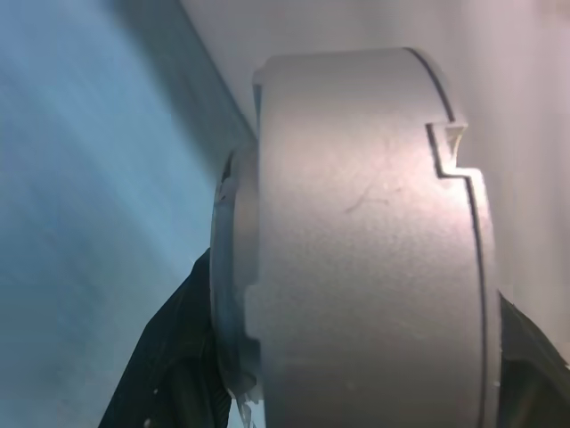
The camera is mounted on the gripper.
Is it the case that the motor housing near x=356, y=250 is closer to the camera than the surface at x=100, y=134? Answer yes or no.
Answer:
Yes.
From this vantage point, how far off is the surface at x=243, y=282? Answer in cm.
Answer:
~6.5 cm.
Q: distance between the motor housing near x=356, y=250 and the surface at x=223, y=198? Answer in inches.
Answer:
~1.2 in.
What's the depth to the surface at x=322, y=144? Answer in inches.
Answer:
~2.4 in.
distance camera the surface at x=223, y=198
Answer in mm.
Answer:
~71 mm.
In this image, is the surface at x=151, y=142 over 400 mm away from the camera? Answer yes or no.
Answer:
No.
